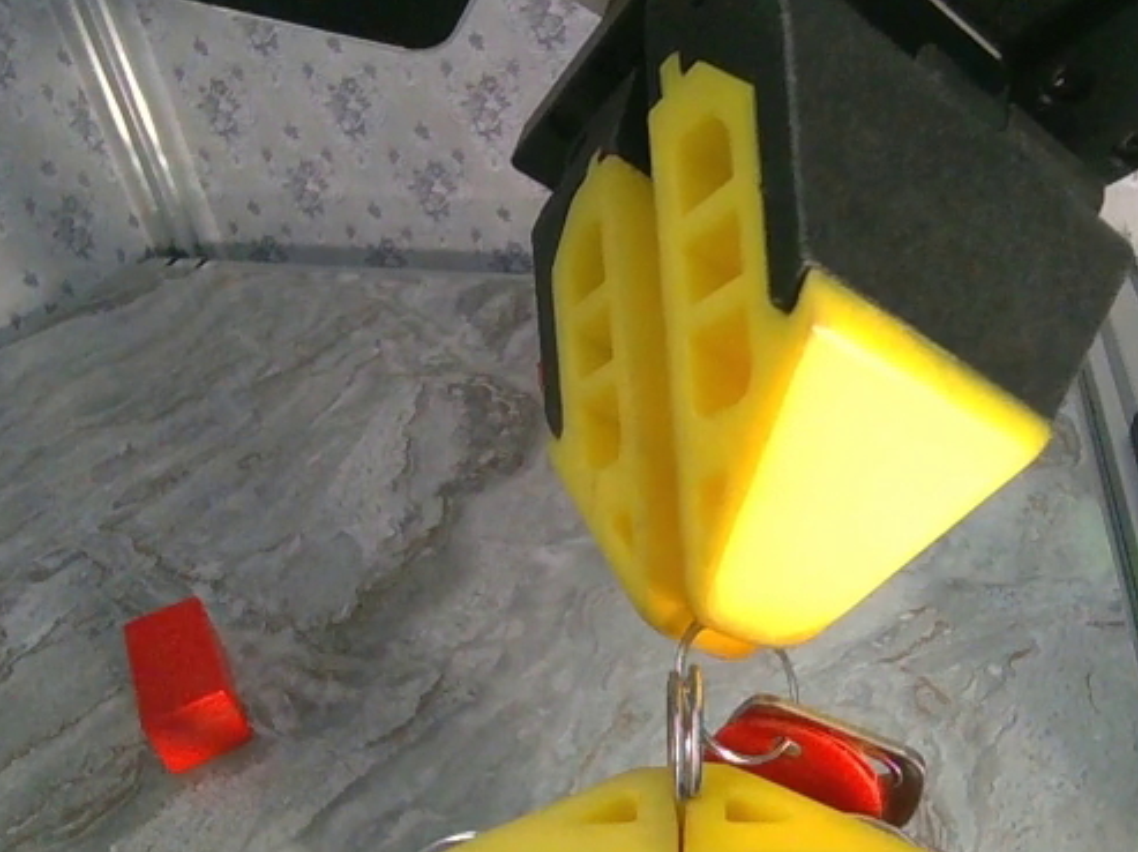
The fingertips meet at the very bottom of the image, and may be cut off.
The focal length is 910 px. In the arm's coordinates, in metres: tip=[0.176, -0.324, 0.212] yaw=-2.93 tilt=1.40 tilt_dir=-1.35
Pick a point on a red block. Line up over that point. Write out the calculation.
Red block: pixel (192, 714)
Where the gripper would land: (675, 820)
Error right in the image: about -0.184 m
Error up in the image: about 0.158 m
Image right, in the arm's axes = (cos(yaw), sin(yaw)) = (cos(-2.93), sin(-2.93)) = (-0.978, -0.210)
Image up, in the arm's axes = (-sin(yaw), cos(yaw)) = (0.210, -0.978)
Move = error right * image right + error up * image up = -0.184 * (-0.978, -0.210) + 0.158 * (0.210, -0.978) = (0.213, -0.116) m
New position = tip + move = (0.176, -0.324) + (0.213, -0.116) = (0.389, -0.440) m
Distance to move = sqrt(0.213^2 + (-0.116)^2) = 0.243 m
Lined up already (within 0.02 m)? 0.243 >= 0.02, so no
